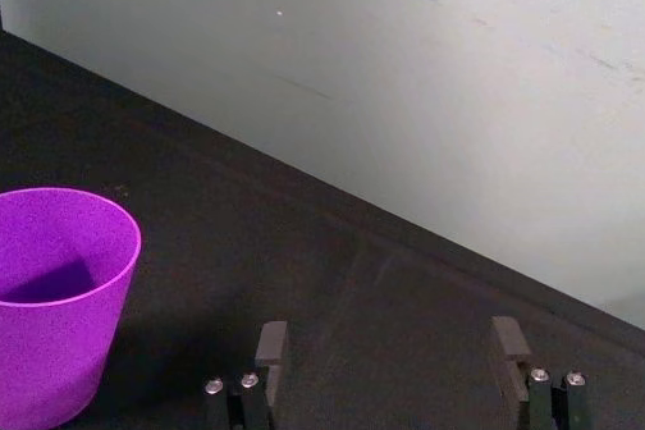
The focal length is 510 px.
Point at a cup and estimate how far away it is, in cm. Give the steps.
Pixel: (41, 259)
Endpoints: (43, 188), (43, 429)
Apparent span = 429 − 188 = 241 px
Actual span ≈ 10.2 cm
Depth = focal length × actual span ÷ apparent span = 510 × 10.2 ÷ 241 = 21.6 cm
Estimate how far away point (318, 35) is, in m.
0.705
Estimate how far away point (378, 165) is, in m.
0.749
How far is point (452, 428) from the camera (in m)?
0.276
